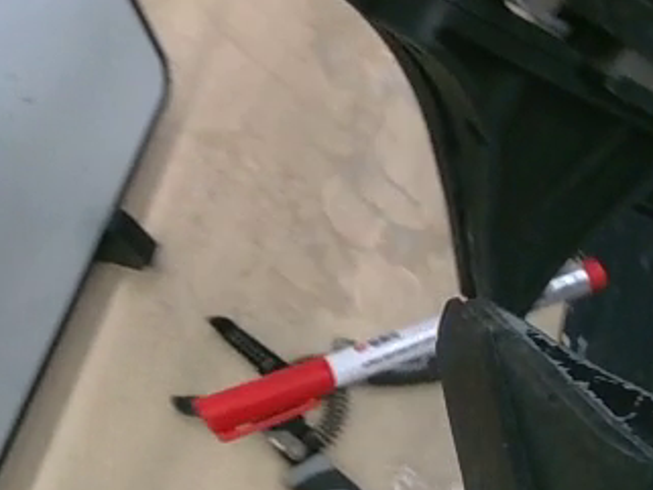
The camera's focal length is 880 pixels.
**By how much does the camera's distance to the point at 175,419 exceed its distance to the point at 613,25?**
~18.2 centimeters.

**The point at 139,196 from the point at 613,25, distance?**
~28.3 centimeters.

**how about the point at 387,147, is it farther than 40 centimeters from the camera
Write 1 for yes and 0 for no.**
1

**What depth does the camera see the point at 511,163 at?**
~23.5 centimeters.

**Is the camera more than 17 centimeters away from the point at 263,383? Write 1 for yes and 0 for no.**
1

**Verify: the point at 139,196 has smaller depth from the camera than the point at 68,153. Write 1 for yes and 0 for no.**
0

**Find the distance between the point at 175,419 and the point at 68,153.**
~12.4 centimeters.

